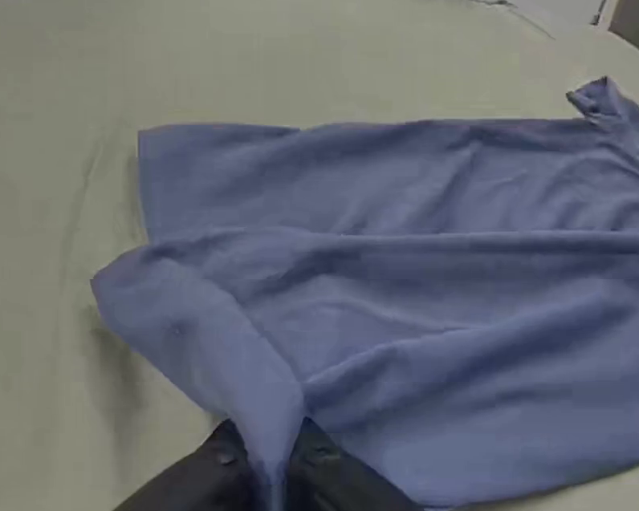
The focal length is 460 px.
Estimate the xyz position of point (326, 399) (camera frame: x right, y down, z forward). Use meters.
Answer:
(0.003, 0.052, 0.160)

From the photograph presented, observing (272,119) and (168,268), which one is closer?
(168,268)

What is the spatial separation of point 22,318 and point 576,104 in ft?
1.94

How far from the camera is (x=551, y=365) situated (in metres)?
0.19

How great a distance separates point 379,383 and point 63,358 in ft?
0.46

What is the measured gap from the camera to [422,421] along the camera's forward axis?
0.542 feet

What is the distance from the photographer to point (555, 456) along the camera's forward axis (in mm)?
164

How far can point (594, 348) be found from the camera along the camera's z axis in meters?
0.20

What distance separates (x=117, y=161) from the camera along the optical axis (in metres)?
0.29

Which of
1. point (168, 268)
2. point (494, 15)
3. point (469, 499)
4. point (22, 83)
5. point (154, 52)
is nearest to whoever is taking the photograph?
point (469, 499)

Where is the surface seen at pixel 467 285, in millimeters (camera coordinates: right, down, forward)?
(72, 15, 214)

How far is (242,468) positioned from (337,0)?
73.4 cm

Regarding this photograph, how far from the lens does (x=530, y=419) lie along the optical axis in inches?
6.79

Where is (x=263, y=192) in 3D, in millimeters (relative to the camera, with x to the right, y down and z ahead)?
(-31, -35, 252)

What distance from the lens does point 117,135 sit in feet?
1.01

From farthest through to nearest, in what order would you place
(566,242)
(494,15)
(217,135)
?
(494,15) > (217,135) > (566,242)

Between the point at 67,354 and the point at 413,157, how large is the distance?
248 mm

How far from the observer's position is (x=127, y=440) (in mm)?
166

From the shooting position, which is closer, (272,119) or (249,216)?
(249,216)

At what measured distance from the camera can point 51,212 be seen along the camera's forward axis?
0.24 metres

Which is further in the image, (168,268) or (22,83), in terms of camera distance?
(22,83)

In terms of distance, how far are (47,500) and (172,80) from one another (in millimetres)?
354
